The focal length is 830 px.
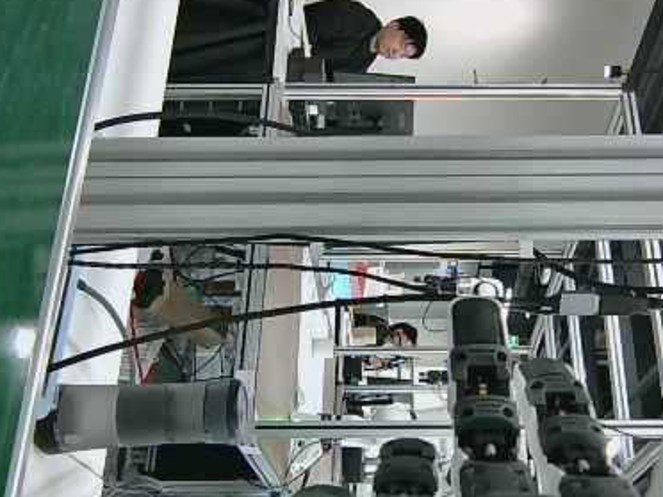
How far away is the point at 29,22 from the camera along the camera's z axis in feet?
1.024

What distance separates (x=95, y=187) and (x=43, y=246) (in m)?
0.196

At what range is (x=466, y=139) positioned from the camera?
19.91 inches

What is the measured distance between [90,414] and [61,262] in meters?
0.651

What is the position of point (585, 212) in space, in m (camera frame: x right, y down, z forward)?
(0.151, -0.021, 0.483)

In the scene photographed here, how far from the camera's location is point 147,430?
94.5 cm

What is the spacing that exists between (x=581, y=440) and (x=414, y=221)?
0.970ft

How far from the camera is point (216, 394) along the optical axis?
3.074 ft

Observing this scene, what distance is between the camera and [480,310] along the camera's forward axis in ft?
0.798

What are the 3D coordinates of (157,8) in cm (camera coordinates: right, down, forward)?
(-28.0, -39.0, 138.8)

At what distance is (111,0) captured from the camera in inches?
15.78

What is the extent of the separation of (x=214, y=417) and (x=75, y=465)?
9.56 inches

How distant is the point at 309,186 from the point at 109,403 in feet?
1.800

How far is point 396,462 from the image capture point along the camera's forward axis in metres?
0.203

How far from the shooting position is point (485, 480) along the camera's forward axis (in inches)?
7.19

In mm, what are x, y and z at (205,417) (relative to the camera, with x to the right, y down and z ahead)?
(-140, 190, 935)

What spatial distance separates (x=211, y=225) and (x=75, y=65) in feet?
0.537

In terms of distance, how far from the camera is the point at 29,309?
30.8cm
